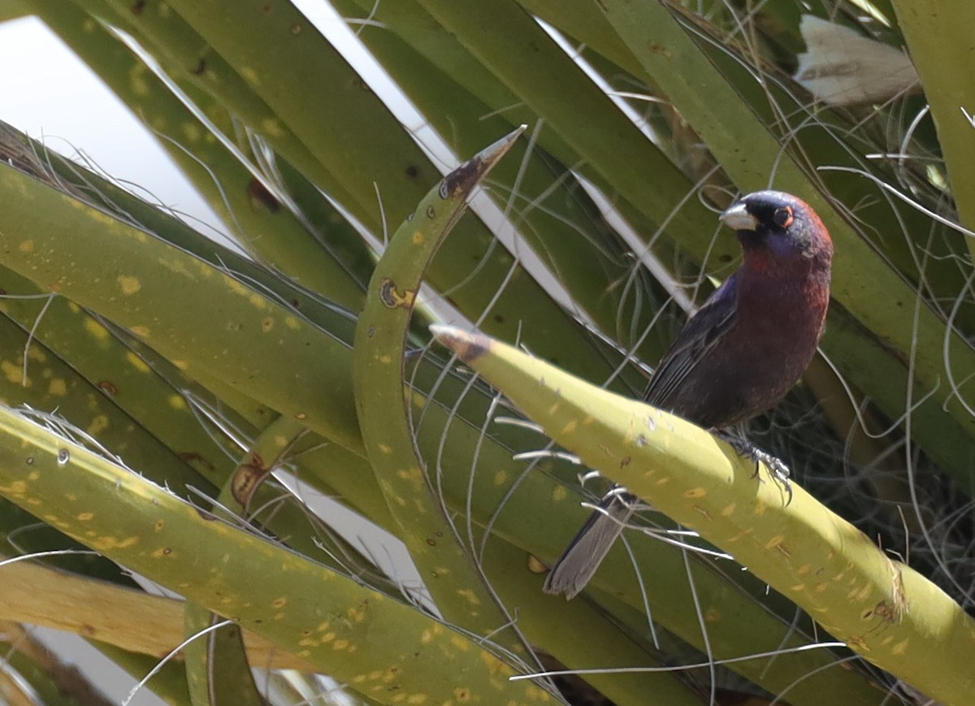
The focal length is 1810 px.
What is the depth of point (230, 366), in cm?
37.6
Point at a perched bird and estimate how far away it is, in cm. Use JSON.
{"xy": [731, 349], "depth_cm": 49.4}
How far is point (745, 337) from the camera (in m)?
0.49
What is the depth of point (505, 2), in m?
0.48
